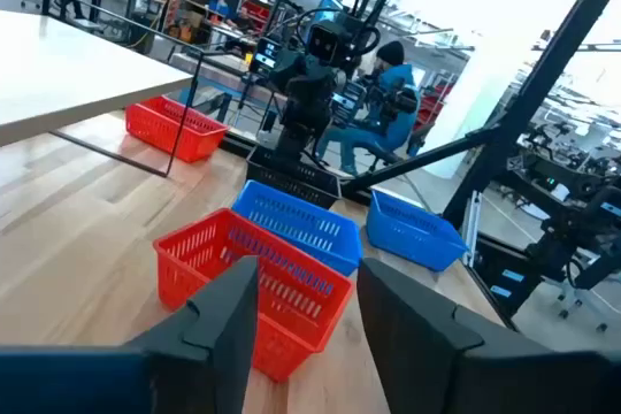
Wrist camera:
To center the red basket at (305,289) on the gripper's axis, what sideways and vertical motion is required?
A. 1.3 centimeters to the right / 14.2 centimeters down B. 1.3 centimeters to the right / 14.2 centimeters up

A.

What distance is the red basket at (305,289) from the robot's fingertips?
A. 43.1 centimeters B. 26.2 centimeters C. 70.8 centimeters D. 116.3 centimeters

B.

